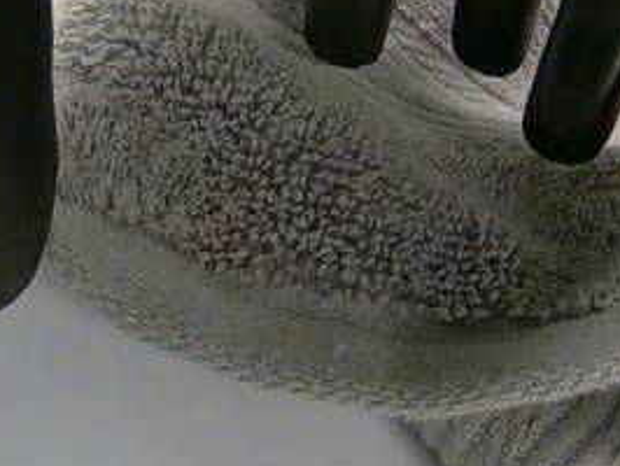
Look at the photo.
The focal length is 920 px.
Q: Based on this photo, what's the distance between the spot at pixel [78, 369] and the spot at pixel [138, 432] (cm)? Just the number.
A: 1.1
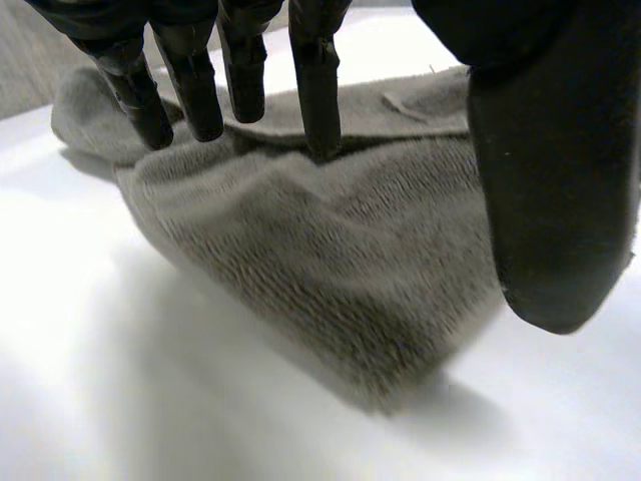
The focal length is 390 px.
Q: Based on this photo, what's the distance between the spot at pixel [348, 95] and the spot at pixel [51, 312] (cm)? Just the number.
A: 24.8
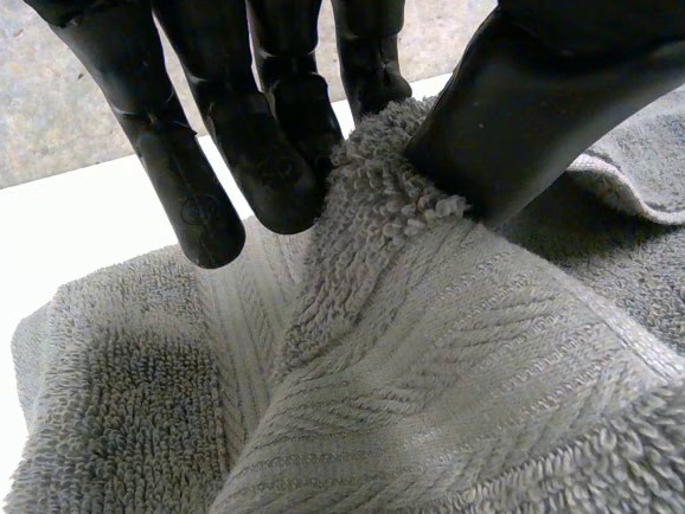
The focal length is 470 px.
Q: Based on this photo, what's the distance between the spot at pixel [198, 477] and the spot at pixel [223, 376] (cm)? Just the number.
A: 3.2
